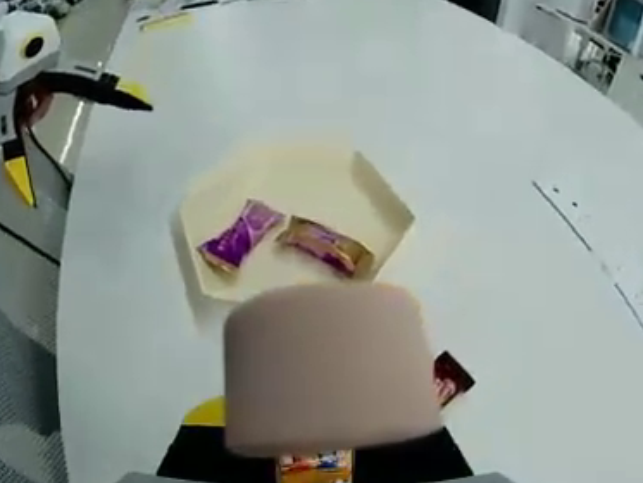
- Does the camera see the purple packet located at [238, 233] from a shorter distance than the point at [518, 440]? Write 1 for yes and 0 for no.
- 0
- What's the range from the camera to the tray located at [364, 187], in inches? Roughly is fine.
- Approximately 15 inches
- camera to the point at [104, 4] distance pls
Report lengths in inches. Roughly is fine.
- Approximately 169 inches
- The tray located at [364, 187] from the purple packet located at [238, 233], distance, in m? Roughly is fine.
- Approximately 0.14 meters
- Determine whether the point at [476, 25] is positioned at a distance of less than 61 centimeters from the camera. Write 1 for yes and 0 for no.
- 0
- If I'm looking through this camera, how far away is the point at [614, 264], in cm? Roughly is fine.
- Approximately 34 centimeters
